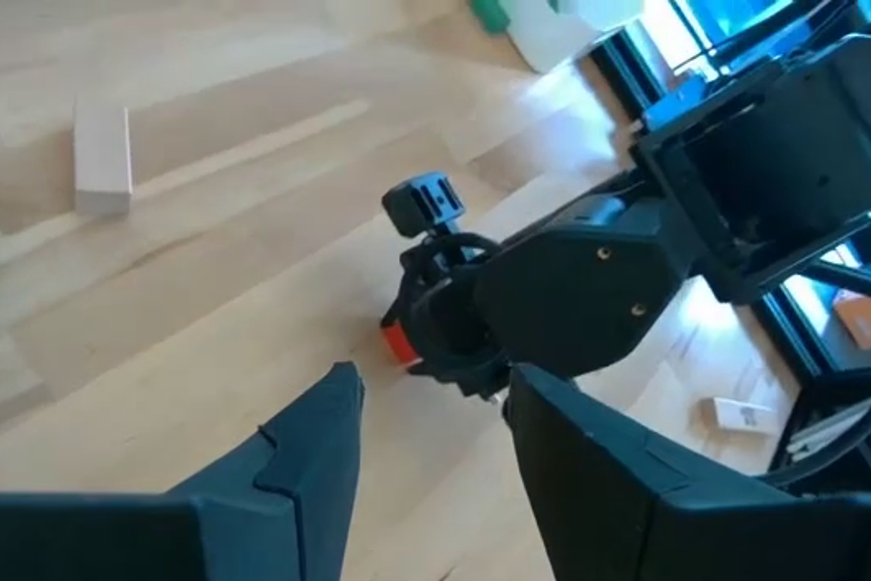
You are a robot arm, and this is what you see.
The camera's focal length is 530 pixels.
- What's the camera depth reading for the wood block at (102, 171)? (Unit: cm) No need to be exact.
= 30
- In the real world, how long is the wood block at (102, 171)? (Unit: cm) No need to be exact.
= 6
